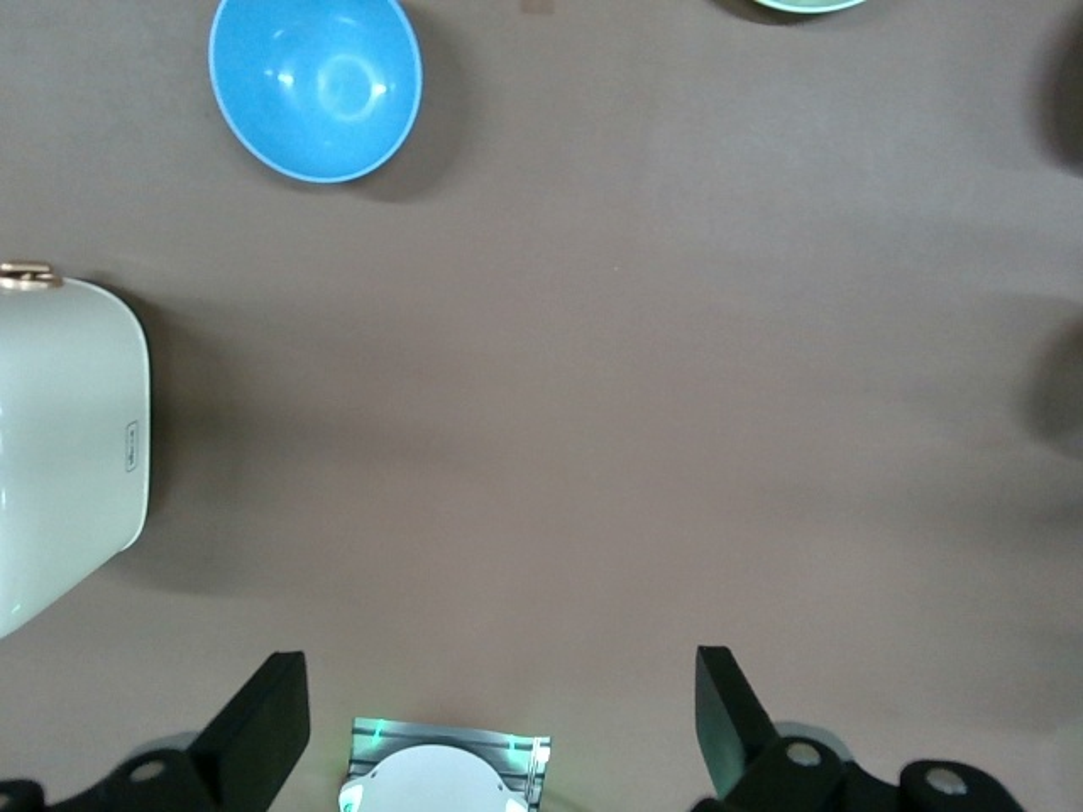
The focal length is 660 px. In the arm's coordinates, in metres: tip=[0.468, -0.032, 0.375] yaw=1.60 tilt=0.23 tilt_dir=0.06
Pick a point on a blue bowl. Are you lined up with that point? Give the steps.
Blue bowl: pixel (313, 76)
Going straight down, the gripper lands at: (529, 341)
Offset right in the image ≈ -0.146 m
Offset up in the image ≈ 0.195 m
Image right, in the arm's axes = (cos(yaw), sin(yaw)) = (cos(1.60), sin(1.60)) = (-0.029, 1.000)
Image up, in the arm's axes = (-sin(yaw), cos(yaw)) = (-1.000, -0.029)
Move = offset right · image right + offset up · image up = -0.146 · (-0.029, 1.000) + 0.195 · (-1.000, -0.029) = (-0.191, -0.152) m
New position = tip + move = (0.468, -0.032) + (-0.191, -0.152) = (0.277, -0.184) m
Distance to move = √((-0.191)² + (-0.152)²) = 0.244 m
Lined up (within 0.02 m)? 0.244 ≥ 0.02, so no
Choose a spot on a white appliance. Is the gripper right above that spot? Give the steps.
White appliance: pixel (73, 345)
Going straight down, the gripper lands at: (529, 341)
Offset right in the image ≈ -0.304 m
Offset up in the image ≈ 0.023 m
Image right, in the arm's axes = (cos(yaw), sin(yaw)) = (cos(1.60), sin(1.60)) = (-0.029, 1.000)
Image up, in the arm's axes = (-sin(yaw), cos(yaw)) = (-1.000, -0.029)
Move = offset right · image right + offset up · image up = -0.304 · (-0.029, 1.000) + 0.023 · (-1.000, -0.029) = (-0.014, -0.305) m
New position = tip + move = (0.468, -0.032) + (-0.014, -0.305) = (0.454, -0.337) m
Distance to move = √((-0.014)² + (-0.305)²) = 0.305 m
Lined up (within 0.02 m)? 0.305 ≥ 0.02, so no
